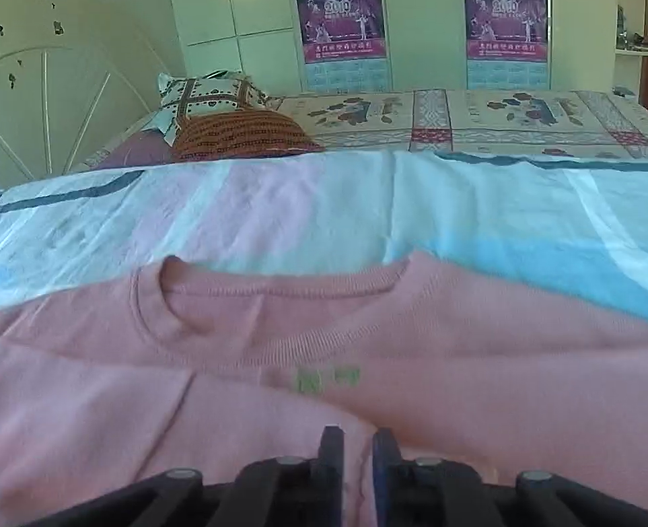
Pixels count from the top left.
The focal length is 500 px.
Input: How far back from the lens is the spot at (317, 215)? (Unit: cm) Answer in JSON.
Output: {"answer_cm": 37.6}
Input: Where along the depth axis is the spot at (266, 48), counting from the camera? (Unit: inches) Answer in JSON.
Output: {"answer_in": 89.1}
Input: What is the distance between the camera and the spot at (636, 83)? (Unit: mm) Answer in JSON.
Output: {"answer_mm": 2317}
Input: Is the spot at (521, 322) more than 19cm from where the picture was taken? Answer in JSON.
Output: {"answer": true}
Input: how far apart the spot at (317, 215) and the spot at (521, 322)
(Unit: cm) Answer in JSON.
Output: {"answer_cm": 18.1}
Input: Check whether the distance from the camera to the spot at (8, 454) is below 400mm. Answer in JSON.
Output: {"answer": true}
